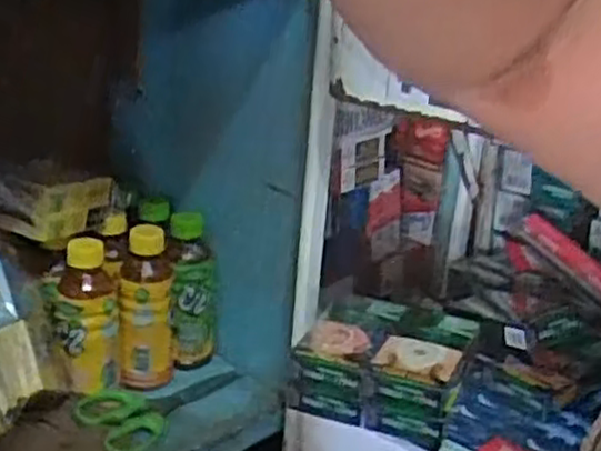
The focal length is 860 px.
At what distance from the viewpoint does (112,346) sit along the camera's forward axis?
763mm

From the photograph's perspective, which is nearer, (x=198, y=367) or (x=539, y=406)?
(x=539, y=406)

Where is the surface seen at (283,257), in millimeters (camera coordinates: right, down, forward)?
(-16, 30, 809)

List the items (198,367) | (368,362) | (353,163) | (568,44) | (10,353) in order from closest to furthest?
(568,44)
(368,362)
(10,353)
(353,163)
(198,367)

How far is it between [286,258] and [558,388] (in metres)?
0.285

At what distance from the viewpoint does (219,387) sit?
32.90 inches

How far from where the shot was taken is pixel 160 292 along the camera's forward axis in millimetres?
783

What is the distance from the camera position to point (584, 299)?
735 millimetres

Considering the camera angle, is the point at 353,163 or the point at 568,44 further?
the point at 353,163

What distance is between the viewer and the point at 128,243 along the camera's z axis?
81.1 cm

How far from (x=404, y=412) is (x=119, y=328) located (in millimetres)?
308

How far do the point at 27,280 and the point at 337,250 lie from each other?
0.290 metres

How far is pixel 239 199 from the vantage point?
31.43 inches

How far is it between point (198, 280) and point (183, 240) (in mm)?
40

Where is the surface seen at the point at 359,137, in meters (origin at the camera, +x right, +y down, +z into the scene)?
(0.051, -0.077, 0.749)

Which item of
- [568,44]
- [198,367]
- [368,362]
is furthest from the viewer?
[198,367]

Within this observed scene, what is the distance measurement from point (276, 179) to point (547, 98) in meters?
0.512

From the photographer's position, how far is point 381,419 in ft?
1.956

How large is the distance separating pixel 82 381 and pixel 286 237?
0.724 feet

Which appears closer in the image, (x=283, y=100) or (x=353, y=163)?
(x=283, y=100)

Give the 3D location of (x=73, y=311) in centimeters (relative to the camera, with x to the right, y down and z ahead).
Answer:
(-19.5, 7.4, 74.8)

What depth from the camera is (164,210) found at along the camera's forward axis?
2.834ft

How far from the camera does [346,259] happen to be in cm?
86.1
